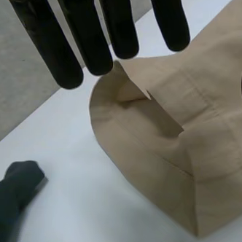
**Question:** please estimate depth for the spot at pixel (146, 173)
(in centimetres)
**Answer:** 23.2 cm

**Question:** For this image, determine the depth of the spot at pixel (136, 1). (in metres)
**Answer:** 0.674 m

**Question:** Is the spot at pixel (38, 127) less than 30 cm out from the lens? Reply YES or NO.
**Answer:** NO

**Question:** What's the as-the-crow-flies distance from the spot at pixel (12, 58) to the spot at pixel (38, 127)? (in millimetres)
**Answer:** 155 mm

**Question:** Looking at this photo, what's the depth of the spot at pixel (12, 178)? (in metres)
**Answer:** 0.308 m

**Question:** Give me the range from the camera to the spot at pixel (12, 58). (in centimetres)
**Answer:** 55.6 cm

